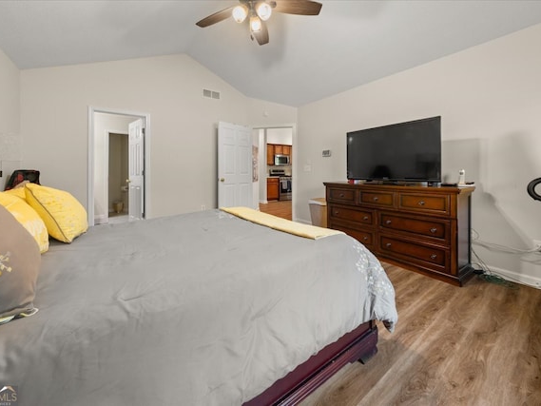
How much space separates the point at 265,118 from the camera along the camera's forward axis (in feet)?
17.5

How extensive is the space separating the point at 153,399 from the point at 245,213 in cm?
156

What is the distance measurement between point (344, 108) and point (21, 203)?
4169 millimetres

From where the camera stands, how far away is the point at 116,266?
42.2 inches

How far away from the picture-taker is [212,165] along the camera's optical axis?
15.8 ft

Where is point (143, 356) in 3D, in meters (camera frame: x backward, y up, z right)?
(-0.72, -0.44, -0.36)

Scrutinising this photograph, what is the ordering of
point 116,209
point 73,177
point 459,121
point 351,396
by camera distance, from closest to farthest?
point 351,396
point 459,121
point 73,177
point 116,209

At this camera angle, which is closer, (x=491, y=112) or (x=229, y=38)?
(x=491, y=112)

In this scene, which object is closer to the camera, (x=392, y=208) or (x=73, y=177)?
(x=392, y=208)

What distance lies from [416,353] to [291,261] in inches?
43.6

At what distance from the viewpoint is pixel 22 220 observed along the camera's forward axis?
3.68 ft

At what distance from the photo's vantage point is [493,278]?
105 inches

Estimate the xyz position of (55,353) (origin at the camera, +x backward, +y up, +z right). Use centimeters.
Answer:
(-61, -37, -53)

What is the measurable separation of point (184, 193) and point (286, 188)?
5.12 meters

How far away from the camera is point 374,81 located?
3787mm

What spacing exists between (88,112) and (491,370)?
4.84 meters

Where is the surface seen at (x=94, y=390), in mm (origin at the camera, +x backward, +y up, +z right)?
(-649, -484, -456)

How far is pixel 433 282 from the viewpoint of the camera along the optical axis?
2.60 meters

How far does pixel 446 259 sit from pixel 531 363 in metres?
1.15

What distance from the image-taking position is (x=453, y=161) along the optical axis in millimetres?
3021

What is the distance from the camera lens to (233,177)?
16.2 ft

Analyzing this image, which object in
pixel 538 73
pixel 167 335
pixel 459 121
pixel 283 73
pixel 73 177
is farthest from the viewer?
pixel 283 73

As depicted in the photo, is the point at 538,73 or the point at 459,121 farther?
the point at 459,121
